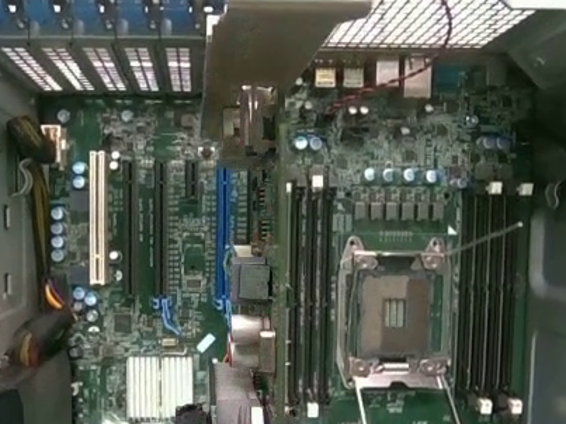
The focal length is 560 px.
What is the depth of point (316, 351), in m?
0.372
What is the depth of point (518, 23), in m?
0.288
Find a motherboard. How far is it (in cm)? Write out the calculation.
Position in the image: (372, 239)
Edge pixels: (51, 263), (524, 280)
Size in pixels = √((524 − 51)² + (280 − 263)²) = 473 px
Real size ≈ 31.8 cm
Distance = focal length × real size / size in pixels = 560 × 31.8 / 473 = 37.6 cm
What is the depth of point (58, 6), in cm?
24.9
